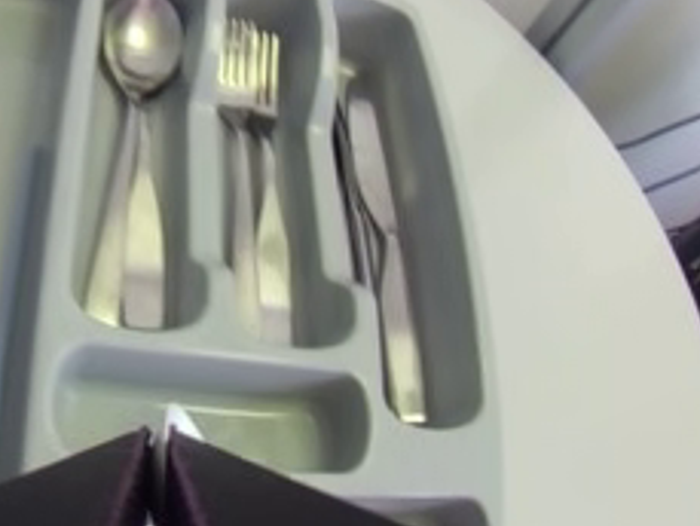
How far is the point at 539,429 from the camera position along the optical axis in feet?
1.24

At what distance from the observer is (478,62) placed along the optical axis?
52.5 cm

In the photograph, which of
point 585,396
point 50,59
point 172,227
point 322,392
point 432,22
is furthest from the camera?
point 432,22

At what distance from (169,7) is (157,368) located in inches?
8.44

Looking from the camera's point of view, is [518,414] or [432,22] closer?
[518,414]

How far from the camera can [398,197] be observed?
1.283ft

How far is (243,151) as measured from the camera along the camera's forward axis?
35.8 cm

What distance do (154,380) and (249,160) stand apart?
5.59 inches

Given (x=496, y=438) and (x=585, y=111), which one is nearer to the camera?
(x=496, y=438)

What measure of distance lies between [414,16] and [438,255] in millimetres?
155

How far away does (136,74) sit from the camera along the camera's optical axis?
345 mm

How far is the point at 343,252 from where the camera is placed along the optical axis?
1.109 ft

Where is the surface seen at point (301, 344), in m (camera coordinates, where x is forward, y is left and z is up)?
(0.322, 0.022, -0.038)

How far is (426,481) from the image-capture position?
0.28 m

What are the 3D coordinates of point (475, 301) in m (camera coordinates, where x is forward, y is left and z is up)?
(0.328, -0.060, -0.018)

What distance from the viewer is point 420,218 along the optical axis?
0.37 meters

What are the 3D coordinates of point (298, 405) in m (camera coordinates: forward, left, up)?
(0.295, 0.021, -0.061)

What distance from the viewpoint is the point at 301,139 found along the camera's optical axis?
0.36m

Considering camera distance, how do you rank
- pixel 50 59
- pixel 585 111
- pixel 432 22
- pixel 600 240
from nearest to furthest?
1. pixel 50 59
2. pixel 600 240
3. pixel 432 22
4. pixel 585 111

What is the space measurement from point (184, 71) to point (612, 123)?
0.92 meters

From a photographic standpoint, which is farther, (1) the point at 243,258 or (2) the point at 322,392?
(1) the point at 243,258

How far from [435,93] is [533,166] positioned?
0.454 feet

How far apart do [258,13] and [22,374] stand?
0.840 feet
